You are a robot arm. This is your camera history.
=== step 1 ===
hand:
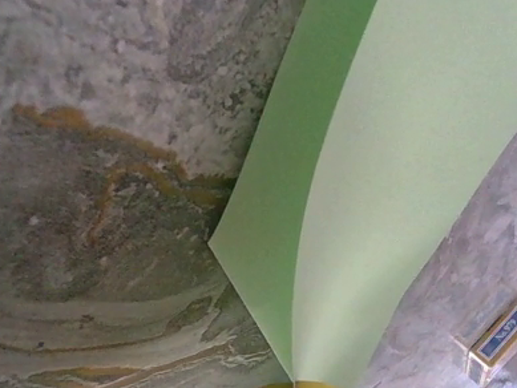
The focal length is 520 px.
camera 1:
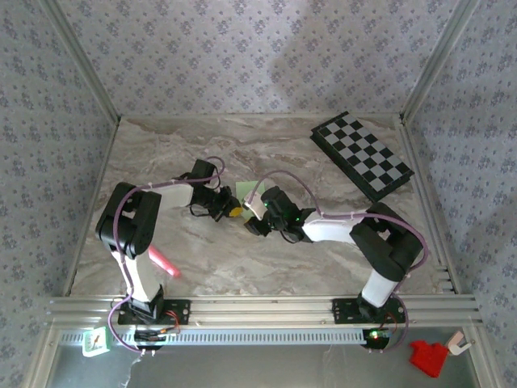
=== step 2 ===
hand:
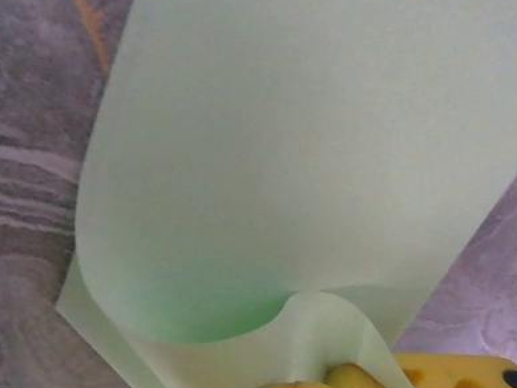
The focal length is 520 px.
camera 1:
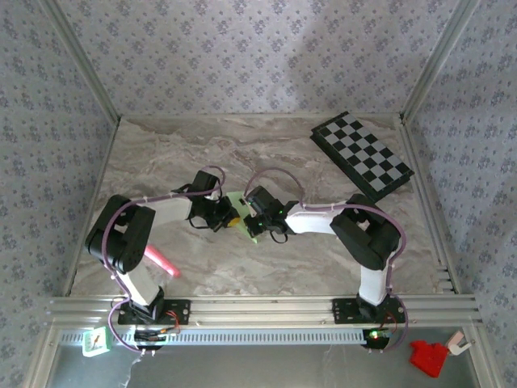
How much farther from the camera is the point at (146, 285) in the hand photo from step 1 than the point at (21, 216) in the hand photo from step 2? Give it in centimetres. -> 2 centimetres.
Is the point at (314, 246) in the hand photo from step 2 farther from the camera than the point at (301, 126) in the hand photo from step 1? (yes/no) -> Yes.
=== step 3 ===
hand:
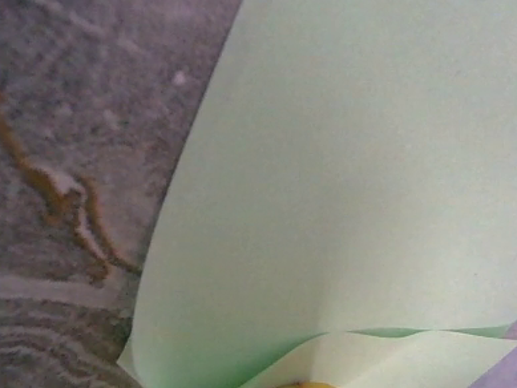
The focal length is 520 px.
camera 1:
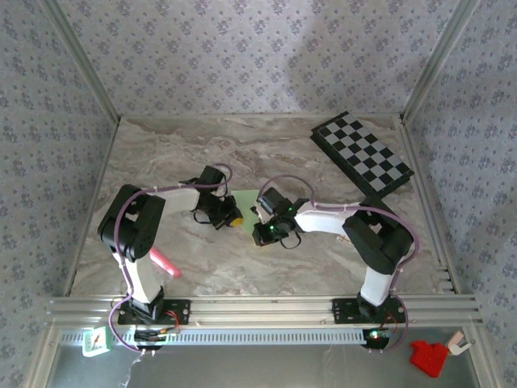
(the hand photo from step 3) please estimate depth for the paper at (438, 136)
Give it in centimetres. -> 7 centimetres.
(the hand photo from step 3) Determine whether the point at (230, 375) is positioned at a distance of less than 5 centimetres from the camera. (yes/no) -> No.
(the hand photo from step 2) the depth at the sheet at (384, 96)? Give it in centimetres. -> 9 centimetres.
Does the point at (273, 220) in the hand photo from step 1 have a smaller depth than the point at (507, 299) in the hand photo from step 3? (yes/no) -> Yes.
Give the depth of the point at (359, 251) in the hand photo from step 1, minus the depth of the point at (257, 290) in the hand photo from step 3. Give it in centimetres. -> 3 centimetres.
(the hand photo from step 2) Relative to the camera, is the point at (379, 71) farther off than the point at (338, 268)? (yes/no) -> No.
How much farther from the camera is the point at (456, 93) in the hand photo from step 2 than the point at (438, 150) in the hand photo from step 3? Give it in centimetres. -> 3 centimetres.
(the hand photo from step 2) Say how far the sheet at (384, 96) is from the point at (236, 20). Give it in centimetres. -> 3 centimetres.
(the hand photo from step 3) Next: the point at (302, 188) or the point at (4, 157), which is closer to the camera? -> The point at (4, 157).
